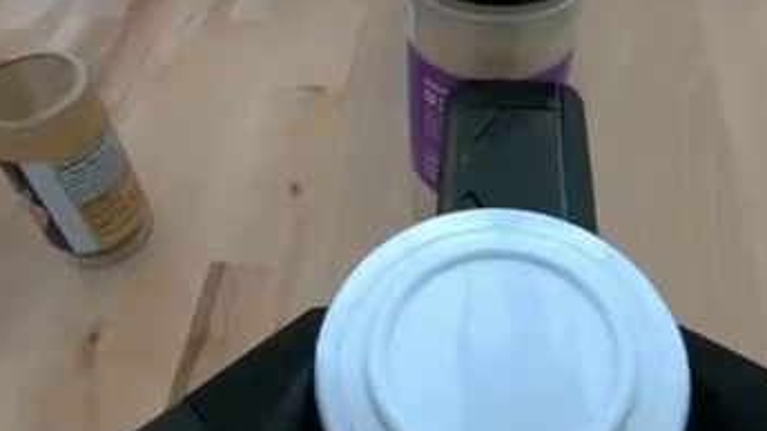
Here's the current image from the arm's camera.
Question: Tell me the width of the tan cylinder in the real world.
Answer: 0.054 m

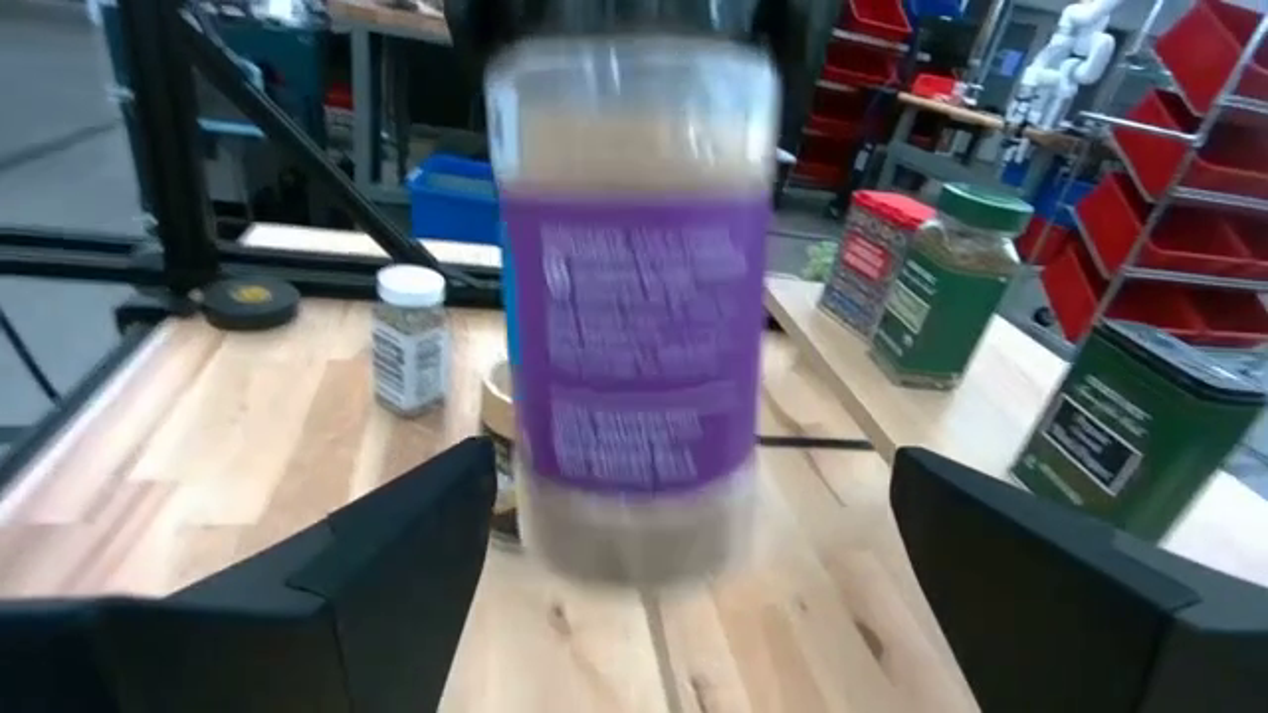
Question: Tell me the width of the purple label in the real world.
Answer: 0.039 m

